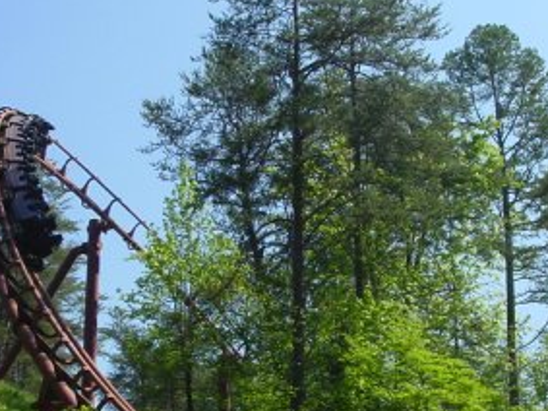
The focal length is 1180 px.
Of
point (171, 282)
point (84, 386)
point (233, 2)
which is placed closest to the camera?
point (84, 386)

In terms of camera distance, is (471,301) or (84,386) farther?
(471,301)

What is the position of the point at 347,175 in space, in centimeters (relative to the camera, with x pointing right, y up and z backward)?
(182, 74, -2940)

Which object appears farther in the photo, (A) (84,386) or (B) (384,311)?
(B) (384,311)

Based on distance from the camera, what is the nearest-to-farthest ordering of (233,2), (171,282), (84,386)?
(84,386) → (171,282) → (233,2)

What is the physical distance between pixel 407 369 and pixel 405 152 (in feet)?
22.9

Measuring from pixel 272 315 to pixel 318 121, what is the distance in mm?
4919

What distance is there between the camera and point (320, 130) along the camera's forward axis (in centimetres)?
2967

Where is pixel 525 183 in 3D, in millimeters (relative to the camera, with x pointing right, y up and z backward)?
(7689, 666, -36445)

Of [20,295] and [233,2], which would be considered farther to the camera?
[233,2]

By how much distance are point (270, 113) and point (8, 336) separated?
77.7 ft

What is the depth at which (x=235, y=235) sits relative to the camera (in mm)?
32238

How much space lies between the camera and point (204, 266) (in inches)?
1076

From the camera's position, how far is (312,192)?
103 feet

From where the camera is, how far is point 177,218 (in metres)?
27.7

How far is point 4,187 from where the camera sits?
25817mm

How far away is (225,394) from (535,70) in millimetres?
15393

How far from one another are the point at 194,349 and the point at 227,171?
5.37m

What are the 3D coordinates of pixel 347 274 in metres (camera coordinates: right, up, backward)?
(2.09, -1.96, -33.51)

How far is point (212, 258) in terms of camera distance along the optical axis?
27825 millimetres

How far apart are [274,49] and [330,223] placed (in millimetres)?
4979

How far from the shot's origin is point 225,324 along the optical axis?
2831 centimetres

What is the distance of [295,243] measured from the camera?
29014 mm
